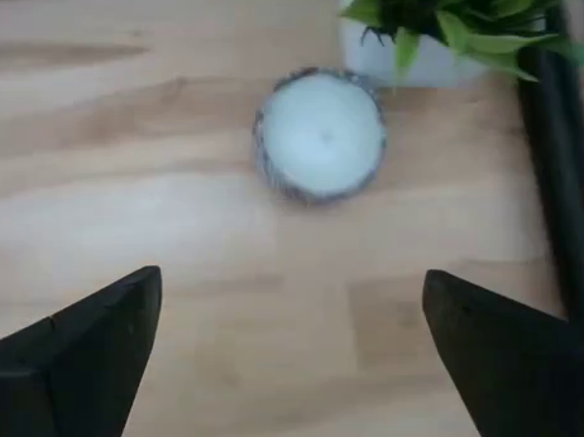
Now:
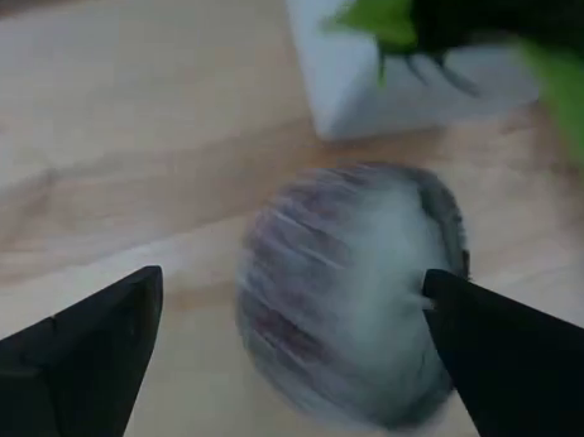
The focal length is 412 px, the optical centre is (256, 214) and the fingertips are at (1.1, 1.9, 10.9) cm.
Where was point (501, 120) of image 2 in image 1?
[470, 93]
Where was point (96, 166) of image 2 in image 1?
[210, 79]
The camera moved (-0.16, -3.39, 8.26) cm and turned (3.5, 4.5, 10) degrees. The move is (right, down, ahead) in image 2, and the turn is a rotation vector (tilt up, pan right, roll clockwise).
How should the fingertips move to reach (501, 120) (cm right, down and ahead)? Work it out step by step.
Same point in image 1: (470, 93)
Lens distortion: small
With the camera's turn undone = (470, 93) rotated by (-3.5, -4.5, -10) degrees = (407, 93)
Disparity in x = 407 - 501 = -94 px
Pixels from centre = 407 - 256 = 151 px
Depth = (focal length * move right - pixels from centre * move ahead) / disparity = (412 * (-0.16) - 151 * 8.26) / (-94) = (-65.92 - 1247.26) / (-94) = -1313.18 / (-94) = 14.0 cm
Right of the camera = (x - centre x) * depth / focal length = (501 - 256) * 14.0 / 412 = 8.3 cm
Down from the camera = (y - centre y) * depth / focal length = (120 - 214) * 14.0 / 412 = -3.2 cm
From the fingertips = (right, down, depth) - fingertips = (8.3, -3.2, 14.0) - (1.1, 1.9, 10.9) = (7.2, -5.1, 3.1) cm
Between the fingers? no
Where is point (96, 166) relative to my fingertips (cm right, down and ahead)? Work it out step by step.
Same point in image 1: (210, 79)
Lens distortion: small
With the camera's turn undone = (210, 79) rotated by (-3.5, -4.5, -10) degrees = (157, 117)
Disparity in x = 157 - 96 = 61 px
Pixels from centre = 157 - 256 = -99 px
Depth = (focal length * move right - pixels from centre * move ahead) / disparity = (412 * (-0.16) - (-99) * 8.26) / 61 = (-65.92 - (-817.74)) / 61 = 751.82 / 61 = 12.3 cm
Right of the camera = (x - centre x) * depth / focal length = (96 - 256) * 12.3 / 412 = -4.8 cm
Down from the camera = (y - centre y) * depth / focal length = (166 - 214) * 12.3 / 412 = -1.4 cm
From the fingertips = (right, down, depth) - fingertips = (-4.8, -1.4, 12.3) - (1.1, 1.9, 10.9) = (-5.9, -3.3, 1.4) cm
Between the fingers? no
